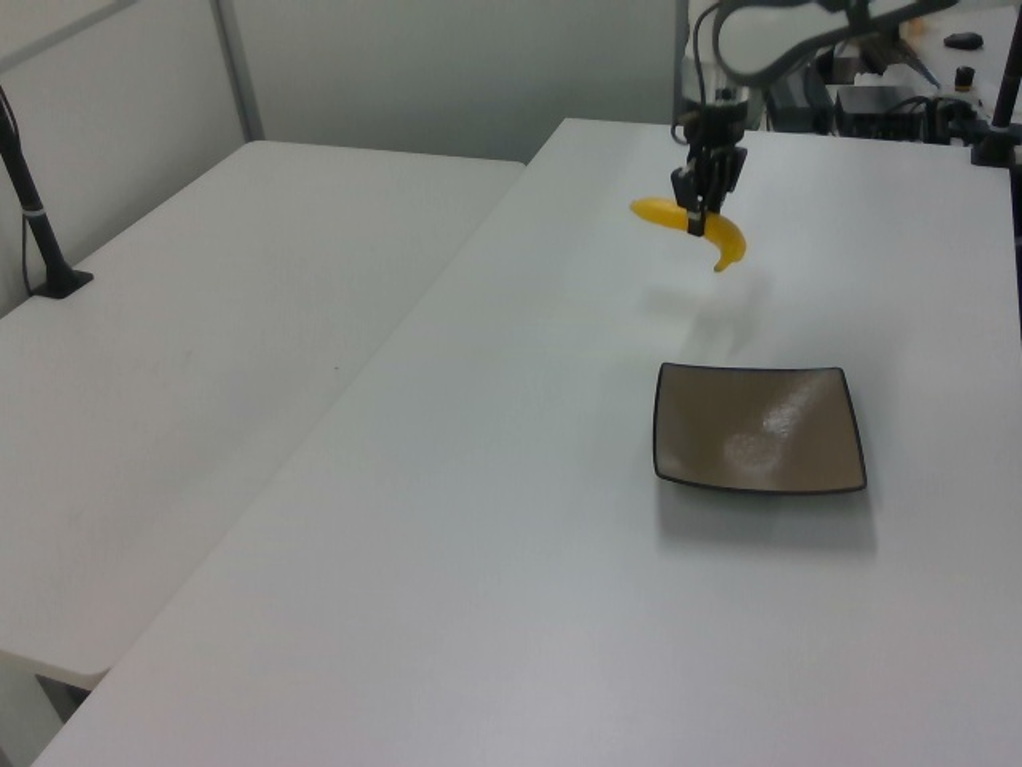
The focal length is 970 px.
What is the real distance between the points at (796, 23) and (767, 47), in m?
0.035
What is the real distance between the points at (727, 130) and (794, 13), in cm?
21.8
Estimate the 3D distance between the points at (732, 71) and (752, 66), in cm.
2.6
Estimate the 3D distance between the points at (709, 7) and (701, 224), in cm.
27.6
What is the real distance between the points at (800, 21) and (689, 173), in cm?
26.4
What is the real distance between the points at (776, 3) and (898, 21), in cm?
11.9
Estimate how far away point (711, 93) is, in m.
1.154
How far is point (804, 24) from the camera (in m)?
0.975
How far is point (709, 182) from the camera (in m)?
1.232
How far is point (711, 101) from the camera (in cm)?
115.9
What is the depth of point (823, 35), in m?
0.972
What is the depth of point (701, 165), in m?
1.211
